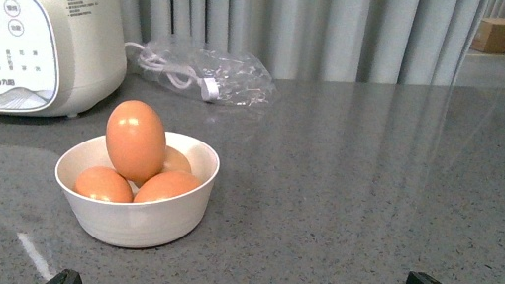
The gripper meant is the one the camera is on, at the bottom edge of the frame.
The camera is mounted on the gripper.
The off-center distance of the bowl at pixel [136, 224] from the gripper centerline is 52 mm to the left.
Distance from the claw tips to the brown egg at pixel [100, 183] is estimated at 193 mm.
Projected onto the approach axis, the distance from the fingertips to the bowl at pixel [136, 224] comes to 135 mm.
